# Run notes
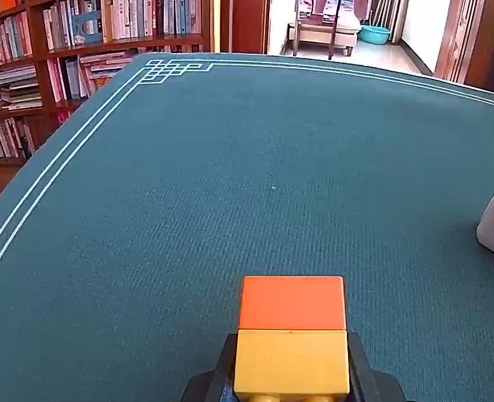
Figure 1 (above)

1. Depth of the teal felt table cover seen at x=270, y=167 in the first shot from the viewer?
24 centimeters
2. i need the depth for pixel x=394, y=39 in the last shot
364 centimeters
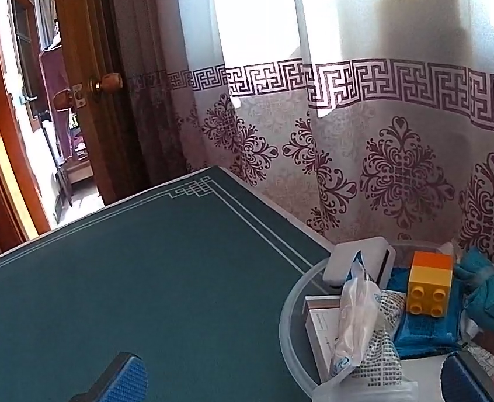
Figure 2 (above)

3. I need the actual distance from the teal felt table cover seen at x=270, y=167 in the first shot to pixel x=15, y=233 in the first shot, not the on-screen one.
18 centimeters
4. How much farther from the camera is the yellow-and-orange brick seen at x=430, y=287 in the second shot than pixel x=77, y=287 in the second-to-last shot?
5 centimeters
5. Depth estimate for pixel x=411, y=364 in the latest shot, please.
21 centimeters
